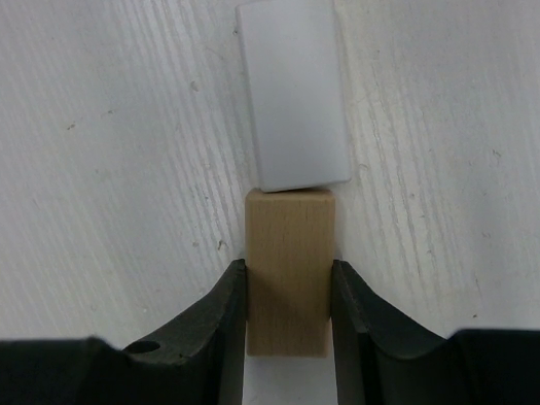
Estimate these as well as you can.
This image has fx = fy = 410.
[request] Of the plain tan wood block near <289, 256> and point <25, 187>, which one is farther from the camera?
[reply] Point <25, 187>.
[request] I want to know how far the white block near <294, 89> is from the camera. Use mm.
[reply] 127 millimetres.
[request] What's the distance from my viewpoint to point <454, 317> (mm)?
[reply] 148 millimetres.
